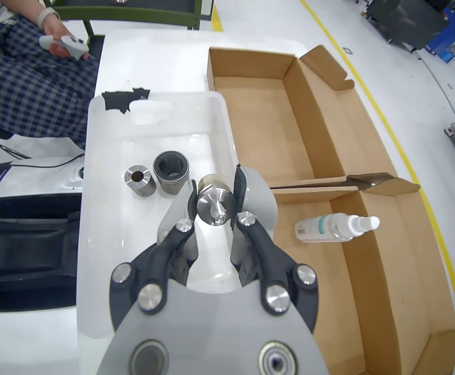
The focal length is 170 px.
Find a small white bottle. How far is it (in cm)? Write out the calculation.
Pixel: (340, 227)
Edges: (336, 213), (337, 241)
Span in pixels = √((337 - 336)² + (241 - 213)²) = 28 px
Physical span ≈ 3.9 cm
Depth = focal length × physical span / span in pixels = 170 × 3.9 / 28 = 23.7 cm
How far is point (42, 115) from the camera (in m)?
0.436
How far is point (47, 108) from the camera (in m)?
0.436
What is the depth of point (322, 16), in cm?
210.0
